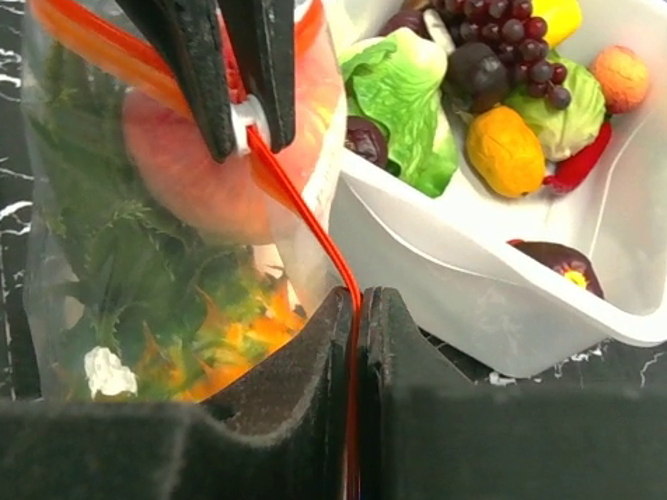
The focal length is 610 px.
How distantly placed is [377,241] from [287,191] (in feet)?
0.708

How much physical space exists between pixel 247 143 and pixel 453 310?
0.274m

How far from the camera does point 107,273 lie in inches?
8.28

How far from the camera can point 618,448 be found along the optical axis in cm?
3.1

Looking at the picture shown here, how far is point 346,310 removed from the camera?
13.3 cm

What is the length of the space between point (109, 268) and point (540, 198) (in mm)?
456

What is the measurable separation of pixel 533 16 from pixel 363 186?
1.053 feet

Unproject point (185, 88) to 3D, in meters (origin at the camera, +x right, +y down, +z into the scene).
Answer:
(-0.036, -0.039, 0.151)

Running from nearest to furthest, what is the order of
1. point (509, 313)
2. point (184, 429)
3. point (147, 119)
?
point (184, 429), point (147, 119), point (509, 313)

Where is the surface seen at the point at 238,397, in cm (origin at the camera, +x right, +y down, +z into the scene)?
(-1.2, 1.9, 8.2)

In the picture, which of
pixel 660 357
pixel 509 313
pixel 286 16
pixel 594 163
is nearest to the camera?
pixel 286 16

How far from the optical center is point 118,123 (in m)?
0.182

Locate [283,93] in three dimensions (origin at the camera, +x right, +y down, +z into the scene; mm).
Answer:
(-12, -39, 151)

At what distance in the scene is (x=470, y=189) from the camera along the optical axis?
552 mm

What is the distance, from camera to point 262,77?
5.82 inches

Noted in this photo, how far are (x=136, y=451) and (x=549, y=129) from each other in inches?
22.33

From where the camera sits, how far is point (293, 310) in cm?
20.1

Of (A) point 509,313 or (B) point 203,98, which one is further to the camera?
(A) point 509,313

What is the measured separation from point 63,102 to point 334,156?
81 mm

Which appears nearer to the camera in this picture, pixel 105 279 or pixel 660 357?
pixel 105 279

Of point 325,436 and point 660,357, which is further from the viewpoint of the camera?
point 660,357

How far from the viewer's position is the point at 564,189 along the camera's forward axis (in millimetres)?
551

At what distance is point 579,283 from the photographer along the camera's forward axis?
364 mm
